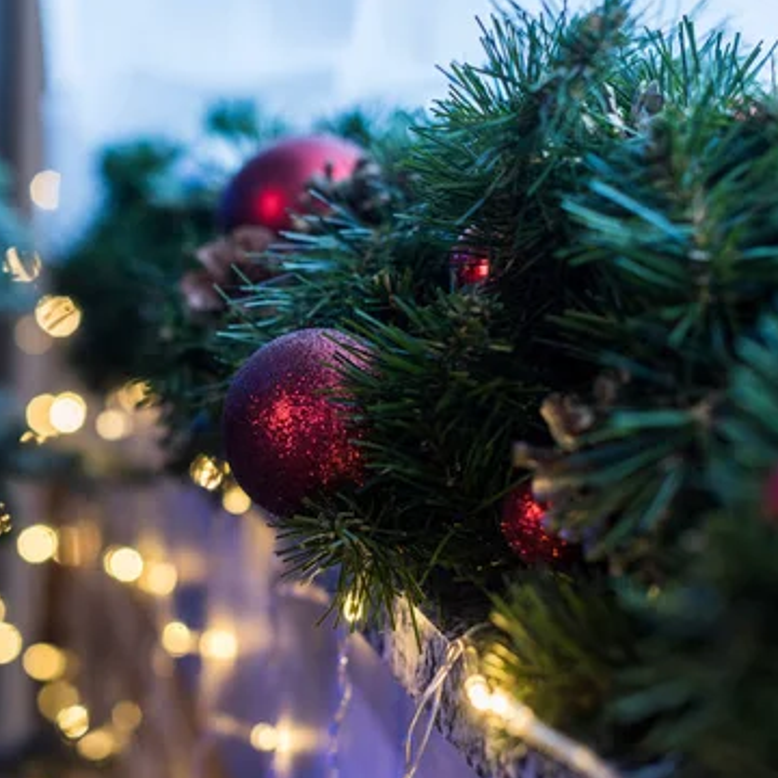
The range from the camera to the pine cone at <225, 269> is 727 millimeters.
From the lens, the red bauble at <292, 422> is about 575 millimeters away.
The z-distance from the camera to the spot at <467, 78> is 577 millimeters.
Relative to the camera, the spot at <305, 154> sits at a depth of 743 millimeters.
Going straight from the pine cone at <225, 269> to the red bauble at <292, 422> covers 167 millimeters.
